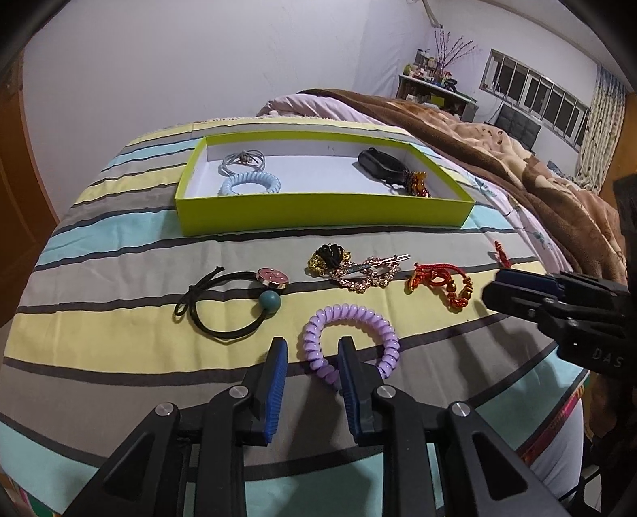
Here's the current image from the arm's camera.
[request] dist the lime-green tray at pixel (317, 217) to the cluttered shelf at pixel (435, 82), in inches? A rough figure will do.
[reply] 104 in
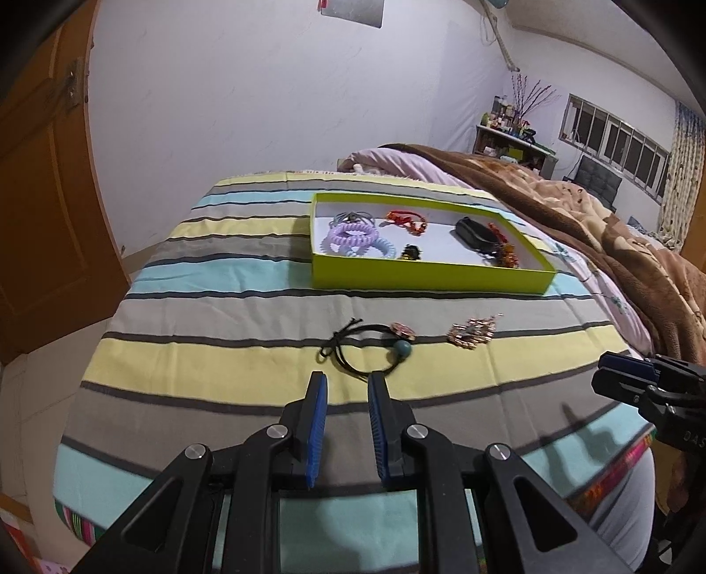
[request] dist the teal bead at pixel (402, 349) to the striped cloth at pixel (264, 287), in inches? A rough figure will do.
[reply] 5 in
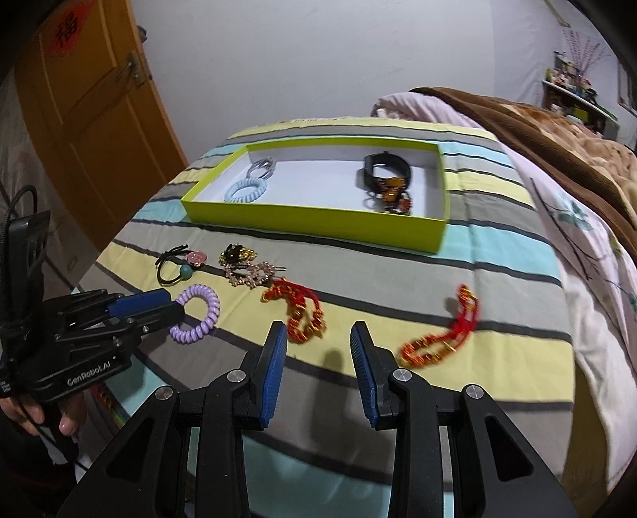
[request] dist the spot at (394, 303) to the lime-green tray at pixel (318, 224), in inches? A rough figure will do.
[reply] 4 in
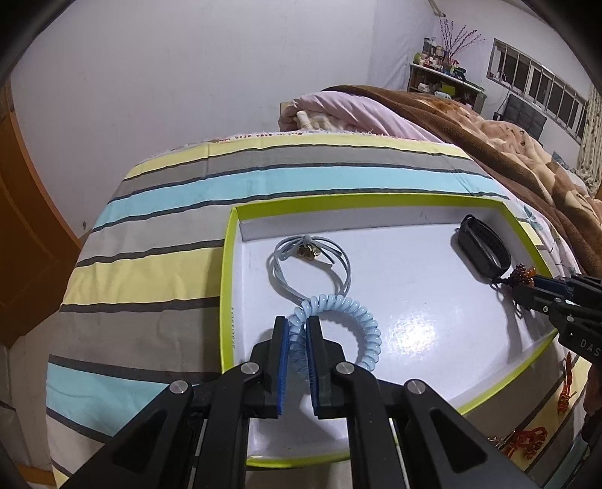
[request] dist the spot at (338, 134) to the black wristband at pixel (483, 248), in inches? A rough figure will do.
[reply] 10 in
